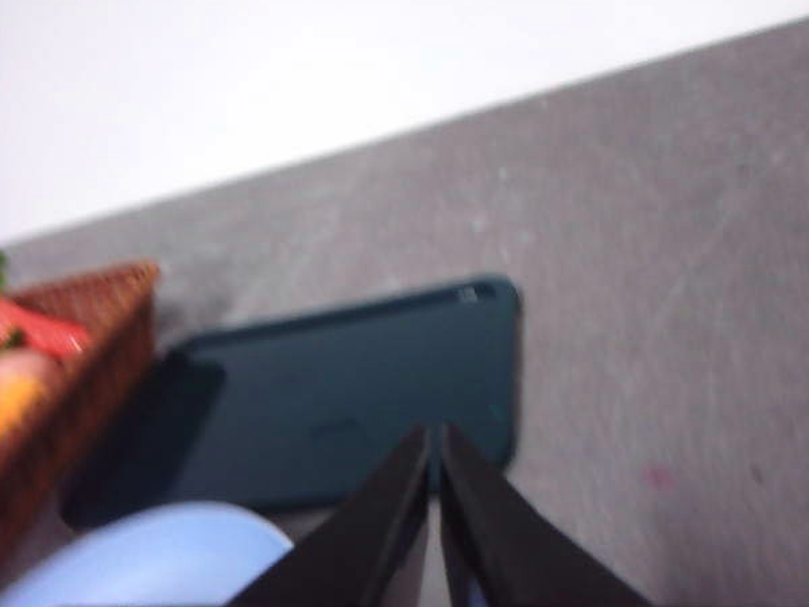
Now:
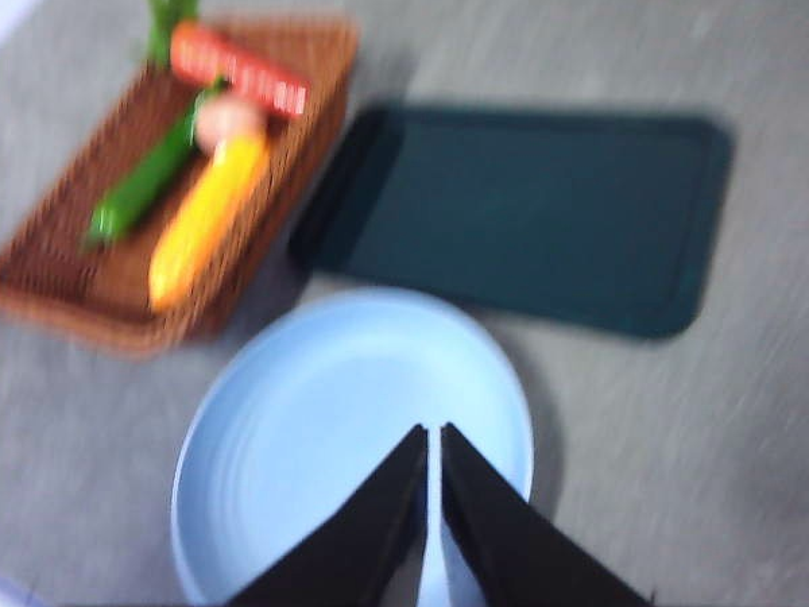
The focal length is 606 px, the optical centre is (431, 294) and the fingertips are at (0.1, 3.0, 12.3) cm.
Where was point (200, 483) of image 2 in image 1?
out of view
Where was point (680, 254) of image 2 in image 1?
[489, 391]
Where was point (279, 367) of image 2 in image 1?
out of view
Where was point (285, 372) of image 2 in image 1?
out of view
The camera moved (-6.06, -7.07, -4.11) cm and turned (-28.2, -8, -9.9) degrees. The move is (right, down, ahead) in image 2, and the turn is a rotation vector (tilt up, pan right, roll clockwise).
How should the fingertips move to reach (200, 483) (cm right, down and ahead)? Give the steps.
Match in image 1: out of view, so can't triangulate
Depth ≈ 34.5 cm
Right of the camera = (x - centre x) × depth / focal length = (200 - 431) × 34.5 / 606 = -13.2 cm
Down from the camera = (y - centre y) × depth / focal length = (483 - 294) × 34.5 / 606 = 10.8 cm
Offset = (right, down, depth) - fingertips = (-13.2, 10.8, 34.5) - (0.1, 3.0, 12.3) = (-13.3, 7.8, 22.2) cm
If I closed now, would that point be between the fingertips? no
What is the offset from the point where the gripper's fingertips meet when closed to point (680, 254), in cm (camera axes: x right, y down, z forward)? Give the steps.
Match in image 1: (489, 391)
Lens distortion: small
Without the rotation = (489, 391) rotated by (28.2, 8, 9.9) degrees = (590, 101)
Parallax in y = 101 - 254 = -153 px
Pixels from centre = 101 - 294 = -193 px
Depth = (focal length × move down - pixels from centre × move ahead) / parallax = (606 × (-7.07) - (-193) × (-4.11)) / (-153) = (-4284.42 - 793.23) / (-153) = -5077.65 / (-153) = 33.2 cm
Right of the camera = (x - centre x) × depth / focal length = (680 - 431) × 33.2 / 606 = 13.6 cm
Down from the camera = (y - centre y) × depth / focal length = (254 - 294) × 33.2 / 606 = -2.2 cm
Offset = (right, down, depth) - fingertips = (13.6, -2.2, 33.2) - (0.1, 3.0, 12.3) = (13.5, -5.2, 20.9) cm
If I closed now, would that point be between the fingertips? no
